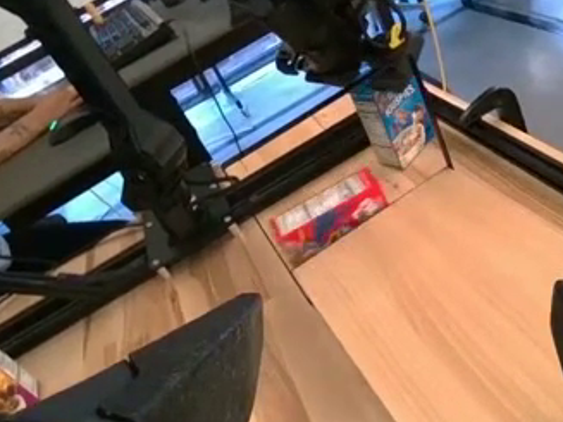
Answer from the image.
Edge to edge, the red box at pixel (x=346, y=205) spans 4.9 centimetres.
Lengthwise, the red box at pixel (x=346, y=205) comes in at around 12.1 centimetres.
